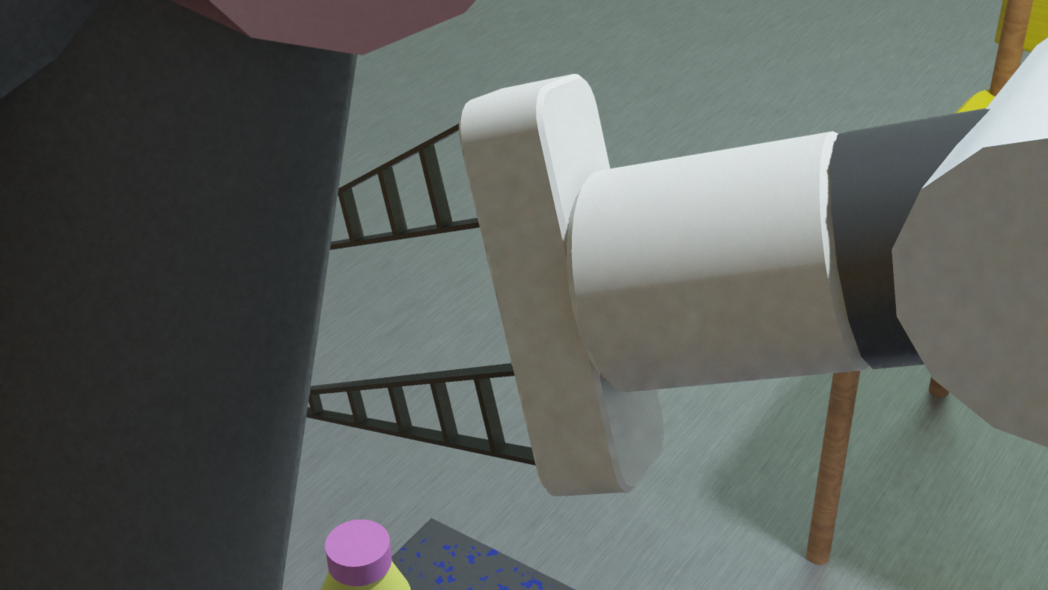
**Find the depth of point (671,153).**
About 2419 mm.

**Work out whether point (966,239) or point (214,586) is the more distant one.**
Point (966,239).

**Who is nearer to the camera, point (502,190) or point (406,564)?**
Point (502,190).

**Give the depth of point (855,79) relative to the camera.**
About 2647 mm.

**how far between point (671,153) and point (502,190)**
About 2049 mm.

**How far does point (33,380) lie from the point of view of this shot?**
About 213 mm.

